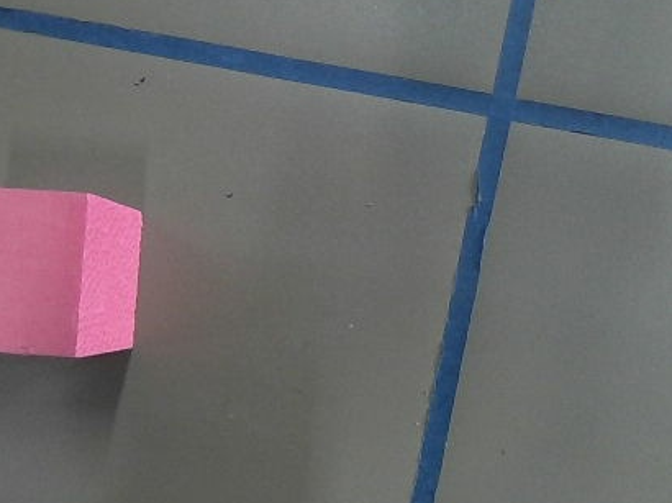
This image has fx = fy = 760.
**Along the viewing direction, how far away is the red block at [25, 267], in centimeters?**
It's about 27.9 centimeters away.

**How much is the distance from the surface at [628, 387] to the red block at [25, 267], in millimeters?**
It's about 247 millimeters.

